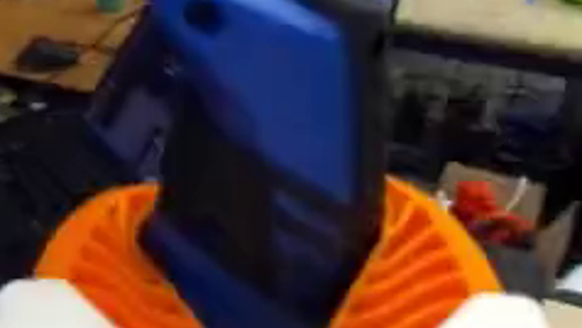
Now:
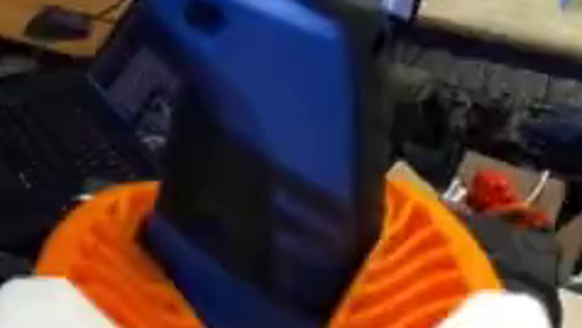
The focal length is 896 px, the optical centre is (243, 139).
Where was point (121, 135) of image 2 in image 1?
[123, 173]
